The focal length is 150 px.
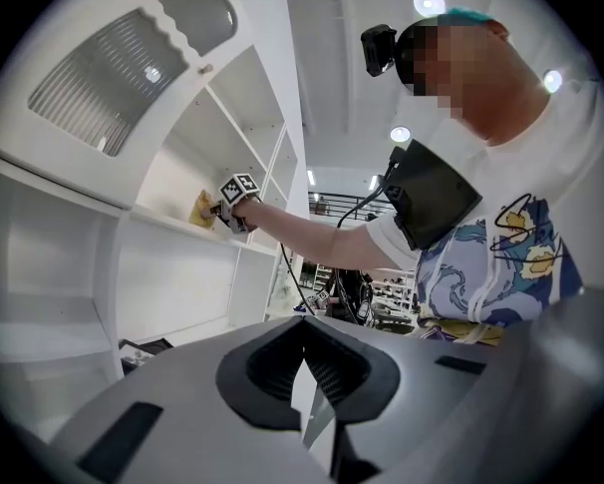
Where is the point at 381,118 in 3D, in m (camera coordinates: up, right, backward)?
(3.441, 2.177, -3.175)

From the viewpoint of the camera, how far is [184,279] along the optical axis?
52.9 centimetres

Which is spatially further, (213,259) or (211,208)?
(213,259)

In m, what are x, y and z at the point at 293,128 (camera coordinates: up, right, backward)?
(1.202, -0.094, -1.369)

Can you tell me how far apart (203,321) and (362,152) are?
547.3cm

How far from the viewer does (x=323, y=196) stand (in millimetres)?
5401

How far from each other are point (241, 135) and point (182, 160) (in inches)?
10.07

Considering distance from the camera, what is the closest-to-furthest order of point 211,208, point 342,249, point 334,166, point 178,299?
point 342,249 < point 211,208 < point 178,299 < point 334,166

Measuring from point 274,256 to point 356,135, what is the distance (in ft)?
15.877

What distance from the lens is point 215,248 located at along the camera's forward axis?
0.694m

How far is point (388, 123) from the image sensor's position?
3220 mm

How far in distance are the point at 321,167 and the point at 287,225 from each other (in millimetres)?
5595

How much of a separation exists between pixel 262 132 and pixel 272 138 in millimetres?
85

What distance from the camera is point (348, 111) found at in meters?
3.314

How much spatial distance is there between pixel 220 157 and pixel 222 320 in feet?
2.775

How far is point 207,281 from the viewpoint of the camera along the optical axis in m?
0.660

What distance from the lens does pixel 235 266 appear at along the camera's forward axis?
2.834 ft

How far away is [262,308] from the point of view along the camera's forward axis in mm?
798

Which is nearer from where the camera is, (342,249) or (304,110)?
(342,249)

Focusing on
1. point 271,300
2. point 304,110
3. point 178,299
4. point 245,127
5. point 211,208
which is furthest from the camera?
point 304,110

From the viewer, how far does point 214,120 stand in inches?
12.87

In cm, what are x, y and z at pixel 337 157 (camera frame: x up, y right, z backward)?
(290.3, 119.8, -466.9)
